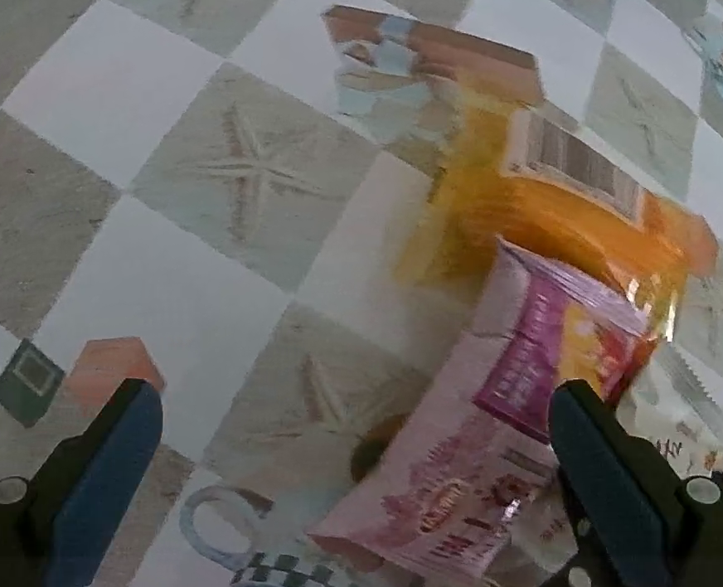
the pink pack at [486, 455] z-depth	5 inches
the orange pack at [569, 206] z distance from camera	5 inches
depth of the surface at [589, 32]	8 inches
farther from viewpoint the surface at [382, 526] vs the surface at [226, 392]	the surface at [226, 392]
